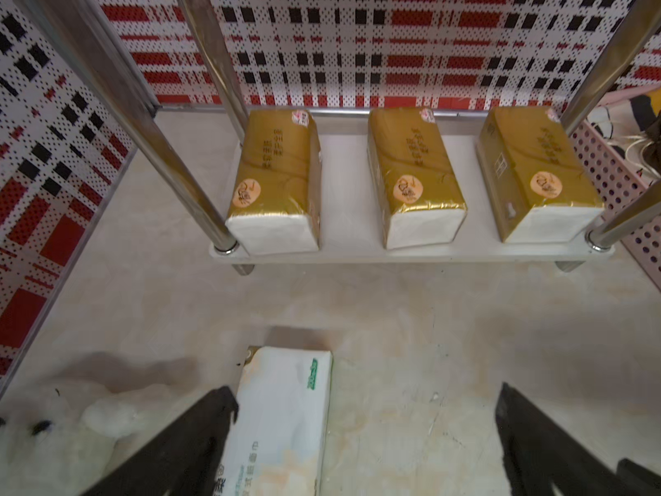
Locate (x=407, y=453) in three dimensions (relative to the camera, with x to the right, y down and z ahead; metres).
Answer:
(0.084, 0.207, 0.294)

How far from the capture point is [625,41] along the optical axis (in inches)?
9.73

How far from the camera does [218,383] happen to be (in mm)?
345

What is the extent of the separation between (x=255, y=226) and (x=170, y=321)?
196mm

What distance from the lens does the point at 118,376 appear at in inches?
14.13

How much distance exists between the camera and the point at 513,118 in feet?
1.054

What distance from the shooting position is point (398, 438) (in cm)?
30.1

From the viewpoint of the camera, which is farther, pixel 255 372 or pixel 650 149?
pixel 650 149

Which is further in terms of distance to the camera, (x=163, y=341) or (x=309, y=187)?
(x=163, y=341)

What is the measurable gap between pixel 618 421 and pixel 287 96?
71.6cm

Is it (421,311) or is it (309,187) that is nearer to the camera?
(309,187)

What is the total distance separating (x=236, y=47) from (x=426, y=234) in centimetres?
49.0

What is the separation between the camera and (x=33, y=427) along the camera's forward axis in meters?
0.272

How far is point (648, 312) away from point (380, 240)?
0.380 meters

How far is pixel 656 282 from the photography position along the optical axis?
345mm

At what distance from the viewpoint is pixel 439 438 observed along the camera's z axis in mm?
297

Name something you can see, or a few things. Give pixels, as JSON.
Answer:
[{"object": "white plush toy", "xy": [24, 438]}]

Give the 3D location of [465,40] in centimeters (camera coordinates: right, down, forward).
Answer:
(24.7, -35.2, 47.6)
